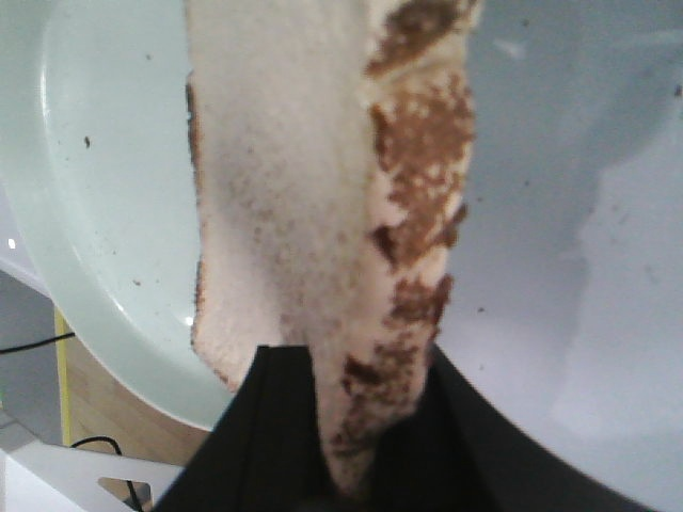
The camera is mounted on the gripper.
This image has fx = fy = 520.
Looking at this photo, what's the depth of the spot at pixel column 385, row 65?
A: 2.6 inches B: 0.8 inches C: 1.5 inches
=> A
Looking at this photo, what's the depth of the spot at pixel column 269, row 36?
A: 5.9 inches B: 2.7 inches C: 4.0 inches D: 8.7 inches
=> C
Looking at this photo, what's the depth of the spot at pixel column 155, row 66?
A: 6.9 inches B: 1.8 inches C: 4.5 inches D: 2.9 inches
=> A
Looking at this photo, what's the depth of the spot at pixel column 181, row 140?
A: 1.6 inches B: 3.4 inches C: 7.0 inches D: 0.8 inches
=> C
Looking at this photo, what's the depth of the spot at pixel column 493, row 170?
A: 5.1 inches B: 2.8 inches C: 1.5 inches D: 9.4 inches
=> A
